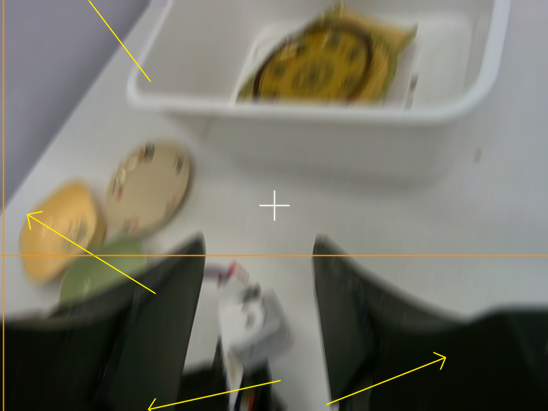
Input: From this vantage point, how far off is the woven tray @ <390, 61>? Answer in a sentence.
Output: Seen from the camera, the woven tray @ <390, 61> lies at a depth of 367 millimetres.
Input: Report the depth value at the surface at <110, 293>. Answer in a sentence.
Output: Seen from the camera, the surface at <110, 293> lies at a depth of 86 millimetres.
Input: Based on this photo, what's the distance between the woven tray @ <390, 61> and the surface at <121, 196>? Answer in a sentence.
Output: In the real scene, the woven tray @ <390, 61> and the surface at <121, 196> are separated by 423 millimetres, point to point.
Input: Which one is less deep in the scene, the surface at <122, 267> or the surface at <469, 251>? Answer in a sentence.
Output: Of the surface at <122, 267> and the surface at <469, 251>, the one in front from the camera's view is the surface at <469, 251>.
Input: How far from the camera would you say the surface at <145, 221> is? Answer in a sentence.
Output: The image puts the surface at <145, 221> at a depth of 505 millimetres.
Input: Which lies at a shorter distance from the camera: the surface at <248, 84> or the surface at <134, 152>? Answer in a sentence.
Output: In this photo, of the surface at <248, 84> and the surface at <134, 152>, the one closer to the camera is the surface at <248, 84>.
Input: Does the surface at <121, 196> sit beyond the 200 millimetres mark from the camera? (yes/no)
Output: yes
